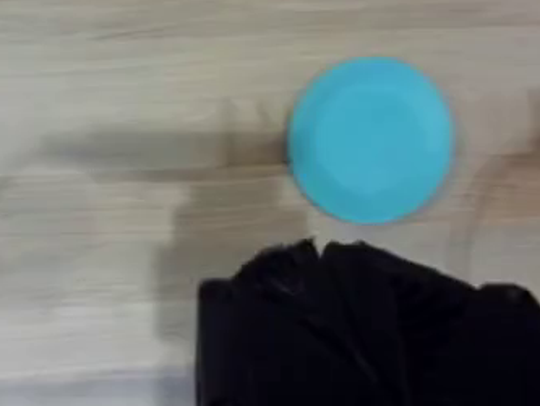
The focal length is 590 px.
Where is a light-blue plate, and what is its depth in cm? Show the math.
Pixel: (372, 135)
Opposite edges: (363, 58), (378, 223)
Apparent size = √((378 - 363)² + (223 - 58)²) = 166 px
True size ≈ 11.5 cm
Depth = focal length × true size / apparent size = 590 × 11.5 / 166 = 40.9 cm
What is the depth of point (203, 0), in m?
0.410
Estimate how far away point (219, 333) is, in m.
0.147
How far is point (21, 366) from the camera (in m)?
0.411
